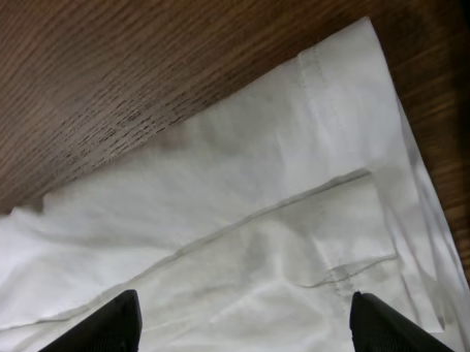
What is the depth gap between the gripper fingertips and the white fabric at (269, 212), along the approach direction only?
0.049 m
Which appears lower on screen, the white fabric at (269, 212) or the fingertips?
the fingertips
